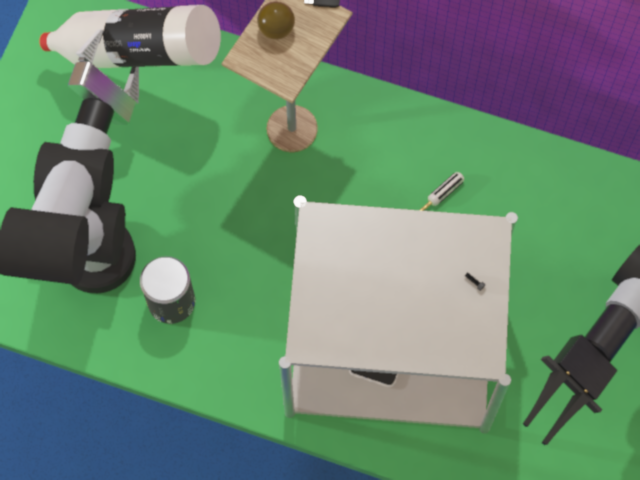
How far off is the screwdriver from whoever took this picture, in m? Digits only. 2.38
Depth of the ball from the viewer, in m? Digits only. 2.10
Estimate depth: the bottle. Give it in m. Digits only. 2.24
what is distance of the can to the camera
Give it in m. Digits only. 2.23
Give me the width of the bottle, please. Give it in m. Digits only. 0.09
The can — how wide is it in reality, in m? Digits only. 0.07
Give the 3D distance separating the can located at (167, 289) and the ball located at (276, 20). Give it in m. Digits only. 0.43
